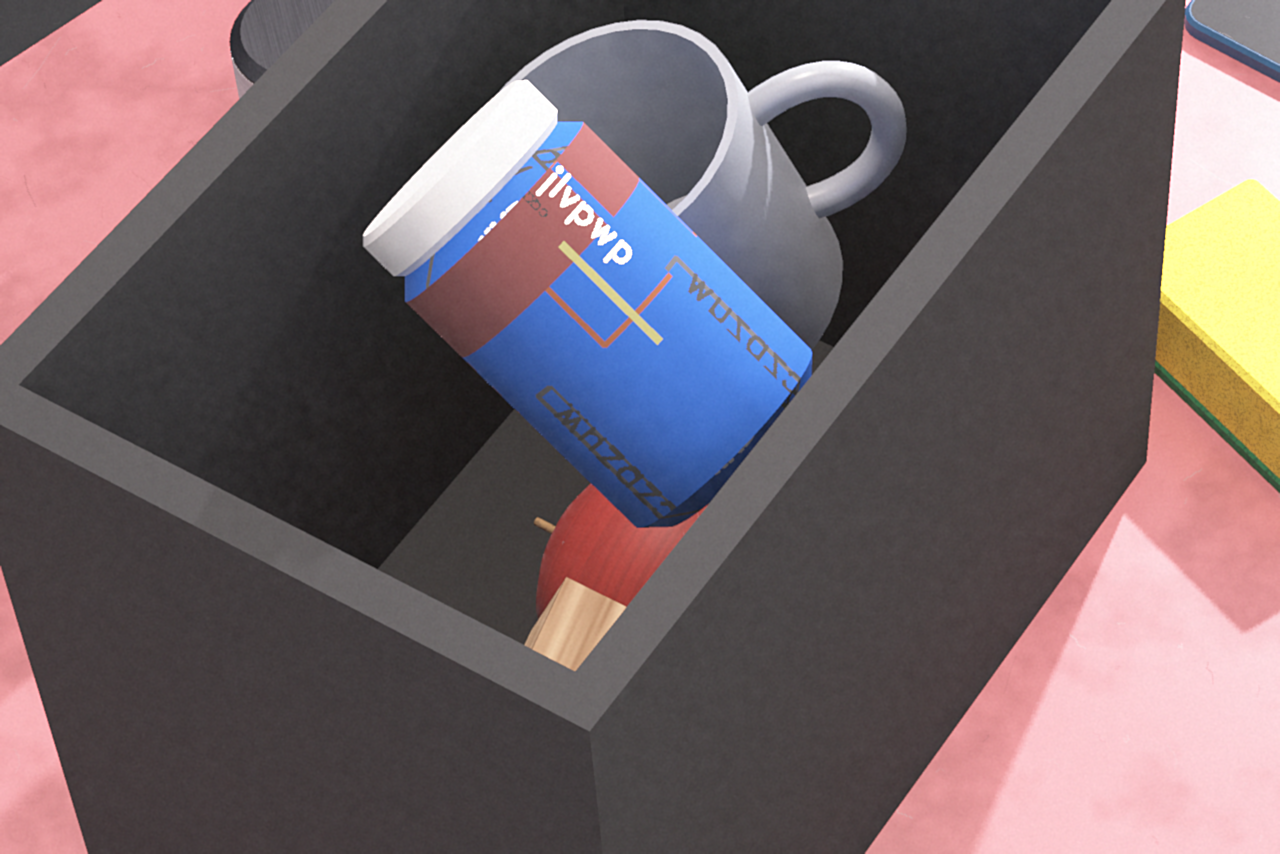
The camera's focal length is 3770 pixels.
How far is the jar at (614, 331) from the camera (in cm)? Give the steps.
Physical size ≈ 11.4 cm
Edge pixels: (436, 153), (743, 460)
Apparent size = √((743 − 436)² + (460 − 153)²) = 434 px
Distance = focal length × physical size ÷ apparent size = 3770 × 11.4 ÷ 434 = 99.0 cm
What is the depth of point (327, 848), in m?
1.037
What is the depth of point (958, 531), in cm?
108.1
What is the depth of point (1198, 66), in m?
1.332
